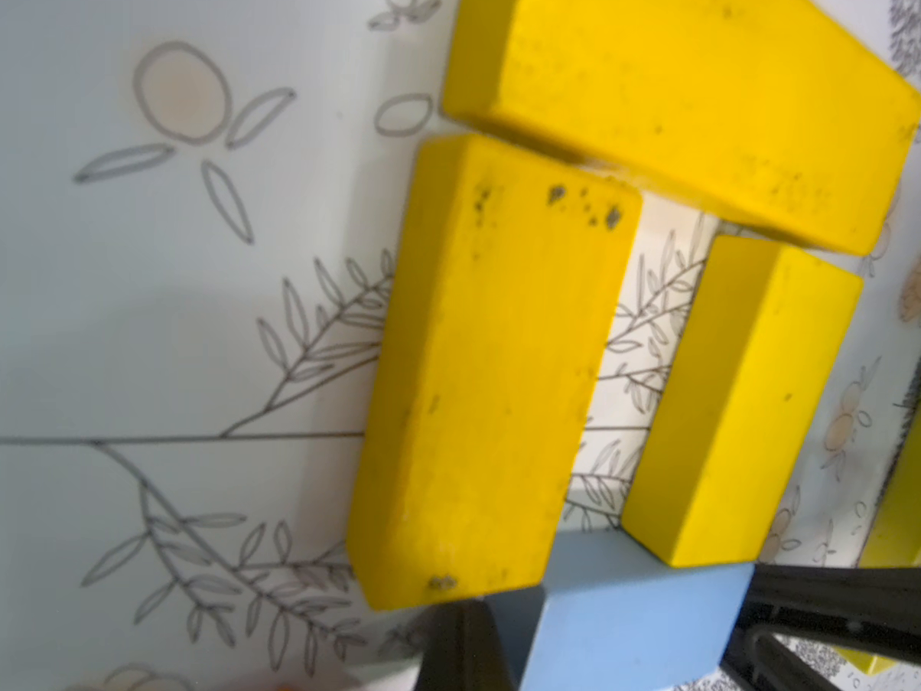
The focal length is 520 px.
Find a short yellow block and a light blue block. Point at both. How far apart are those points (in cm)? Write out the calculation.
Short yellow block: pixel (776, 301), depth ≈ 9.2 cm
Light blue block: pixel (623, 626), depth ≈ 9.7 cm
Gap across the image ≈ 6.2 cm
Depth gap = 9.7 - 9.2 = 0.5 cm
Straight-line distance = √(gap across the image² + depth gap²) = √(6.2² + 0.5²) = 6.2 cm
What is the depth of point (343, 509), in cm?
7.9
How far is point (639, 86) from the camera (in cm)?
6.6
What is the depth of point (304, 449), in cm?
7.4
